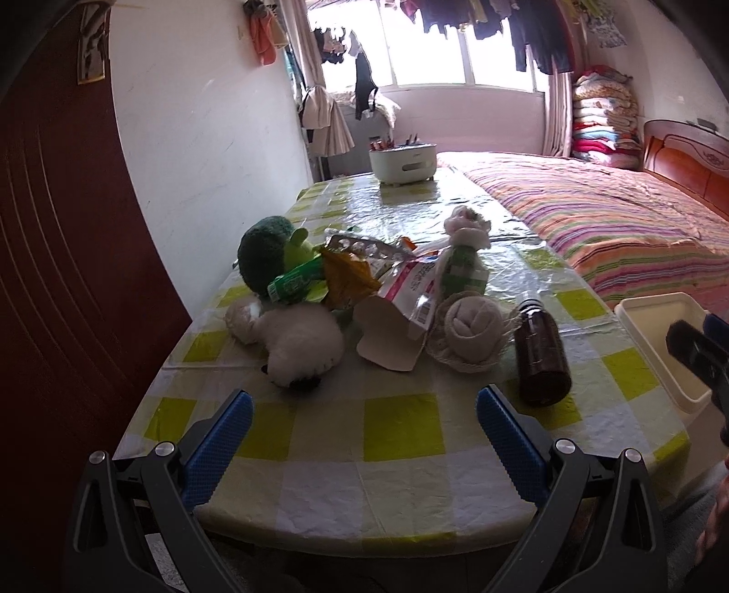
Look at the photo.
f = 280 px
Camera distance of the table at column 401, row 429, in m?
0.184
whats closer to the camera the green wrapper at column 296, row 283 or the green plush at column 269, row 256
green wrapper
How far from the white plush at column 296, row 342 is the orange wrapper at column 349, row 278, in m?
0.070
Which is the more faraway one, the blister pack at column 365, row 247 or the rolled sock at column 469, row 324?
blister pack
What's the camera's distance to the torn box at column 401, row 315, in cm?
22.9
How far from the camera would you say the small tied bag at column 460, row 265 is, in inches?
9.7
